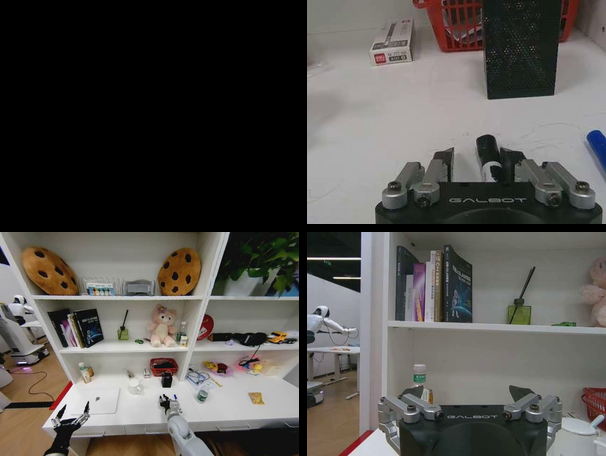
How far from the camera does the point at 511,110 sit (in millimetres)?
279

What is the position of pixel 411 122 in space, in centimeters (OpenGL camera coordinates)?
(-4.4, -1.0, -28.0)

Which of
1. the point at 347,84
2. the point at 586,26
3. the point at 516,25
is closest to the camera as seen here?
the point at 516,25

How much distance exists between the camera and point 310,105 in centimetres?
32.5

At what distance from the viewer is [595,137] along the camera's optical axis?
0.220 meters

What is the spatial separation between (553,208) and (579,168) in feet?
0.335

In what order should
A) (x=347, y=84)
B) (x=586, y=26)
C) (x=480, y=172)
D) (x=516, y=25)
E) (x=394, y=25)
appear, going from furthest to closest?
(x=394, y=25)
(x=586, y=26)
(x=347, y=84)
(x=516, y=25)
(x=480, y=172)

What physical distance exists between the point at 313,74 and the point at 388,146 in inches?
8.49

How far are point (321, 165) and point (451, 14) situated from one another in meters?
0.245

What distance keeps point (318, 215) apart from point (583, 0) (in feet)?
1.435

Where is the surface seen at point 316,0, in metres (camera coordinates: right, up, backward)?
(-0.263, 0.211, -0.519)

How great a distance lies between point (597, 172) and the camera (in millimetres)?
206

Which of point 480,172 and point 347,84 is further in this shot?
point 347,84

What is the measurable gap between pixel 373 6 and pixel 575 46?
14.61 inches

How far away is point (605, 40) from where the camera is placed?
1.204ft

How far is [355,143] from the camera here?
10.29 inches

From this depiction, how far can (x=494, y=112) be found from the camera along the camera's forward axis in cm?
28.1

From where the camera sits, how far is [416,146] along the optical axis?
250 mm

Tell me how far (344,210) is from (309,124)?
5.18 inches

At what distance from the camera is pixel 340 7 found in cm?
52.7

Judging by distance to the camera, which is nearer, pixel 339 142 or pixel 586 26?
pixel 339 142

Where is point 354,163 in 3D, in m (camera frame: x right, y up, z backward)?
(-0.085, -0.043, -0.240)

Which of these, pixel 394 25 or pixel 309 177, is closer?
pixel 309 177
